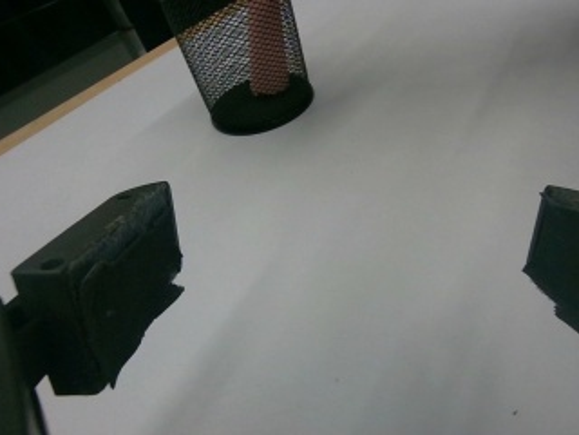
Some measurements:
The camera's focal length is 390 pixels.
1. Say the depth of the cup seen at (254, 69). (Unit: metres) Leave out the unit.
0.278
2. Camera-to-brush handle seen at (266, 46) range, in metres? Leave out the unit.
0.269
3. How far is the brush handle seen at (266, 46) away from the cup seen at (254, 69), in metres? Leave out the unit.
0.018
